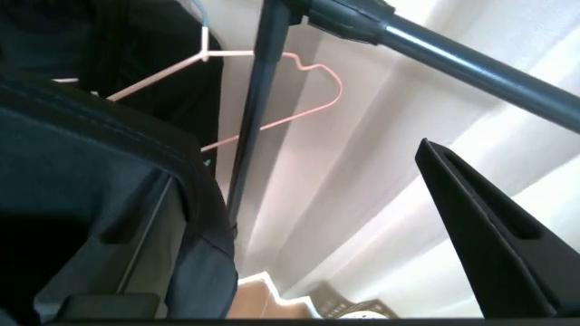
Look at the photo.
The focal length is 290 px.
Prompt: What's the range from the camera to the spot at (369,123)?
Response: ~54.1 cm

Prompt: What's the range from the camera to the spot at (381,167)?
Response: ~55.4 cm

Prompt: What's the range from the camera to the spot at (206,81)?
Response: ~45.1 cm

